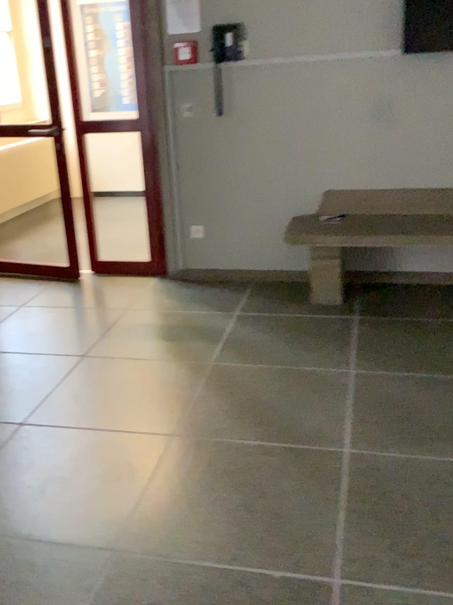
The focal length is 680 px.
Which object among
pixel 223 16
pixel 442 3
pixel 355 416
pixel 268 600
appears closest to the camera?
pixel 268 600

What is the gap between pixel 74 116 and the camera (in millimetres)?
4490

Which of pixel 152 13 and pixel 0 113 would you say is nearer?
pixel 152 13

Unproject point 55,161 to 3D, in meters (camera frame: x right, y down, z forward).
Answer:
(-1.17, -0.97, 4.58)

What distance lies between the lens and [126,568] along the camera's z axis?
2.10 m

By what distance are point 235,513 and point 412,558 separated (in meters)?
0.57

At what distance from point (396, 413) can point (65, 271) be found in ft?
9.01

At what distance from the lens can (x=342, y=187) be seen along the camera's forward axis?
14.0ft

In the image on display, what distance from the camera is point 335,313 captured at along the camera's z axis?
3.96 meters

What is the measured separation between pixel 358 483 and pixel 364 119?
244 cm

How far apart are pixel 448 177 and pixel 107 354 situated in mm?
2283

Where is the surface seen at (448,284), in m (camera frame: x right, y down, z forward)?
(1.36, -0.11, 4.23)

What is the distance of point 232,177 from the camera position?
4.41 meters

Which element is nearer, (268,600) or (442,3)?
(268,600)

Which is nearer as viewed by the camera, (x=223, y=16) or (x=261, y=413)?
(x=261, y=413)

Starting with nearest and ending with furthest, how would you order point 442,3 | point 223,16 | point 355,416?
1. point 355,416
2. point 442,3
3. point 223,16

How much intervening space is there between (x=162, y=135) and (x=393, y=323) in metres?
1.90

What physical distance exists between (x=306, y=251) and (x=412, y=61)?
4.15 ft

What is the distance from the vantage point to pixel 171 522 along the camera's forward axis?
229cm

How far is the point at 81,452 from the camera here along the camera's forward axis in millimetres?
2709

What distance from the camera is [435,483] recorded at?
7.96 feet

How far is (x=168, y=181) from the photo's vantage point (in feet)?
14.8

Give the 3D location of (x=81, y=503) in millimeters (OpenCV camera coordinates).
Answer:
(-507, 699, 2402)
